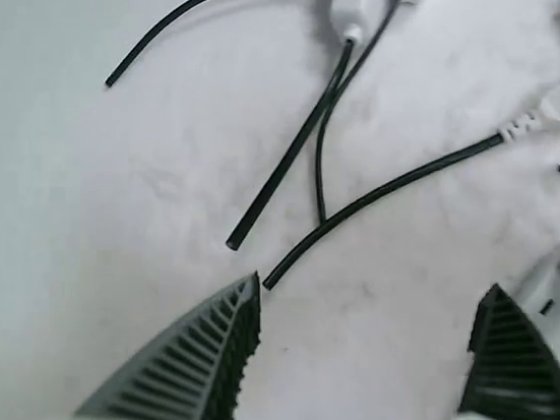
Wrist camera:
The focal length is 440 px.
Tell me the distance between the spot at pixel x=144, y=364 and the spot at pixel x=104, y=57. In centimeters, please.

roughly 23.8 cm

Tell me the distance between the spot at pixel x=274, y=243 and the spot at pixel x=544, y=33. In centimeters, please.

roughly 16.5 cm

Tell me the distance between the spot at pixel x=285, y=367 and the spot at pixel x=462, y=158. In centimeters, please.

roughly 12.1 cm

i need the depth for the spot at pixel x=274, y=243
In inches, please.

8.4 in from the camera.

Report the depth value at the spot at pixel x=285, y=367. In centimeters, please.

Approximately 19.5 cm.

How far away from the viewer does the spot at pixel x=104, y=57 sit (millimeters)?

Around 275 mm.

